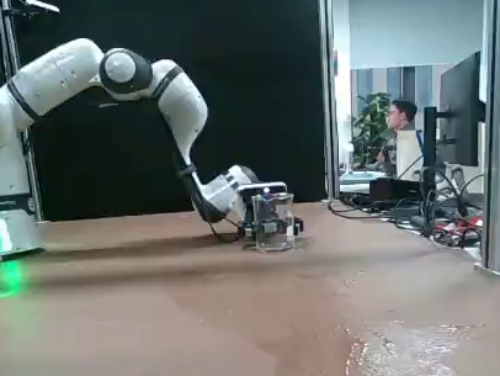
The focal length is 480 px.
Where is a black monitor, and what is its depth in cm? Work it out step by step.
Location: (463, 111)
Opposite edges: (460, 164), (463, 60)
Span in pixels = sqrt((463 - 460)^2 + (164 - 60)^2) = 104 px
Real span: about 31.6 cm
Depth = focal length * real span / span in pixels = 480 * 31.6 / 104 = 145.8 cm
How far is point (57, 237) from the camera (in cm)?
145.1
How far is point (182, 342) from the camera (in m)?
0.565
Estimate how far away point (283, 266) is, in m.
0.899
